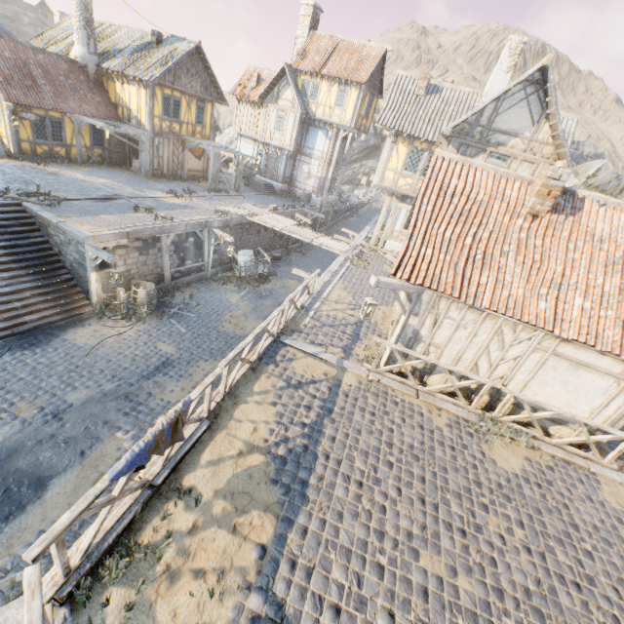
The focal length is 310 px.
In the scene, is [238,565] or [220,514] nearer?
[238,565]

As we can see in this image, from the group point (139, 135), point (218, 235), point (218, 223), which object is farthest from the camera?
point (139, 135)

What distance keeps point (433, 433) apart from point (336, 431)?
258 cm

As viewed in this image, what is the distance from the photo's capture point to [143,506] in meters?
4.72

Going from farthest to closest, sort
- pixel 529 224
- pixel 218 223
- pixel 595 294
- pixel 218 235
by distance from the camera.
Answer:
pixel 218 223
pixel 218 235
pixel 529 224
pixel 595 294

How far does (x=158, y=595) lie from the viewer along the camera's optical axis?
13.0 feet

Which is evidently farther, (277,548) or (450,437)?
(450,437)

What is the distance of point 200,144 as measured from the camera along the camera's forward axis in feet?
75.1

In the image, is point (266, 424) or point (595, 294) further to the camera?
point (595, 294)

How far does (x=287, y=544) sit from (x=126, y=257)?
13543 millimetres

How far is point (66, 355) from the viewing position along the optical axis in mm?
11039

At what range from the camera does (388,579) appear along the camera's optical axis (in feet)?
15.7

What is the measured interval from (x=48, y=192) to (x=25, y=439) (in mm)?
11393

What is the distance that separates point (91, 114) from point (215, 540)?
1022 inches

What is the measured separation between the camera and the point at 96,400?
9.82 meters

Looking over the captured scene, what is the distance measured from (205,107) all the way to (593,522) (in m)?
30.3

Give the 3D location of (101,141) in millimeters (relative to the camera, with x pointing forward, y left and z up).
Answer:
(21766, 14658, 11869)

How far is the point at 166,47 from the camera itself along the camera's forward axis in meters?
20.7

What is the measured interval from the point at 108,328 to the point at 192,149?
1796 cm

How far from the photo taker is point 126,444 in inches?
349

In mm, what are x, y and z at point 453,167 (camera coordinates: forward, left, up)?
(9031, -4106, 4191)

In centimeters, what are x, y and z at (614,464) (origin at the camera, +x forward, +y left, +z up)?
(816, -792, -399)

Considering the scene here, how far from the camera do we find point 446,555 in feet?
17.4
